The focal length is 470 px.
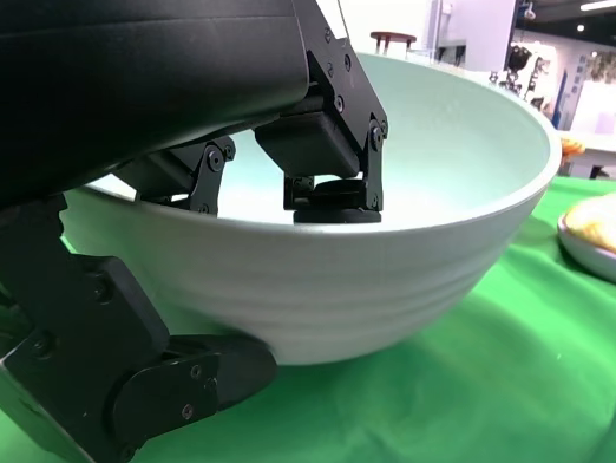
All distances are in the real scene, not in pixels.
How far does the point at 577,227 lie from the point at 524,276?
6.1 cm

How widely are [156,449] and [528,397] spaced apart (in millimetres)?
142

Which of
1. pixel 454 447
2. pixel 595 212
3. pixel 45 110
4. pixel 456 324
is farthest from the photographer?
pixel 595 212

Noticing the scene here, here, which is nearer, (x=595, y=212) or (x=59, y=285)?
(x=59, y=285)

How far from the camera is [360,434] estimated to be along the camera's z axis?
159mm

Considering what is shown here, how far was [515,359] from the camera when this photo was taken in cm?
20.6

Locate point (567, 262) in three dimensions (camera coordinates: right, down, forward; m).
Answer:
(0.188, 0.023, 0.327)

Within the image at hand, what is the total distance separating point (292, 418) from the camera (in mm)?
163

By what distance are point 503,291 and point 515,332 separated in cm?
4.9

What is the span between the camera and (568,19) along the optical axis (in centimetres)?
439.0

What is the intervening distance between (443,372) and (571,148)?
26.8 centimetres

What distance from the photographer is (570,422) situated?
173mm

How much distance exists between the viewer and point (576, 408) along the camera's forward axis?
18.0 centimetres

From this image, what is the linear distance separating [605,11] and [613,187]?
4.895 m

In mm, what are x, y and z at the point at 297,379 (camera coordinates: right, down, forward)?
(-4, 59, 184)

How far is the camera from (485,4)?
1278mm

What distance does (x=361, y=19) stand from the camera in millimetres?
1942

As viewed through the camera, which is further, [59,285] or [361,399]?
[361,399]

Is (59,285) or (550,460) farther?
(550,460)

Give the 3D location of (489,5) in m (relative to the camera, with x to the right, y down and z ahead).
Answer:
(0.509, -0.636, 1.264)

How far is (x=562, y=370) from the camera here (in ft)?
0.659

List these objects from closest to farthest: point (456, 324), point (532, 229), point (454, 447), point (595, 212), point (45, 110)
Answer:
point (45, 110)
point (454, 447)
point (456, 324)
point (595, 212)
point (532, 229)
